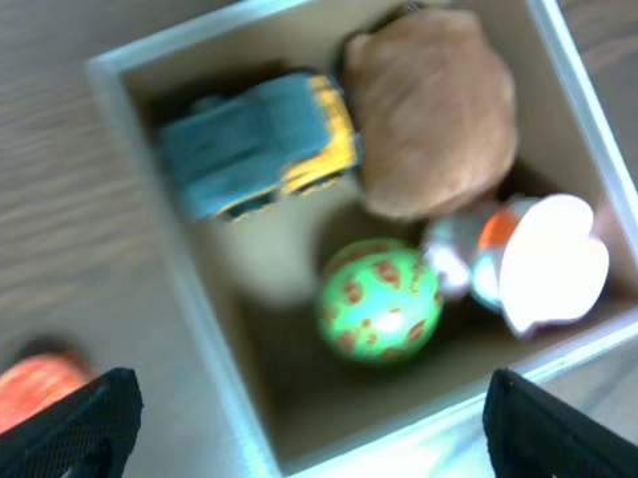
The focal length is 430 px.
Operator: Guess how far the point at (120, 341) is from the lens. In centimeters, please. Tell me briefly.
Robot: Roughly 25.6 cm.
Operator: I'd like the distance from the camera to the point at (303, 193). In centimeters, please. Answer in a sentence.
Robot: It's about 26.7 cm away.
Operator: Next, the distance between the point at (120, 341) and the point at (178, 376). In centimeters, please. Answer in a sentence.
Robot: I get 4.1 cm.
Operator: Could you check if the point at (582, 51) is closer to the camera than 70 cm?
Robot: Yes.
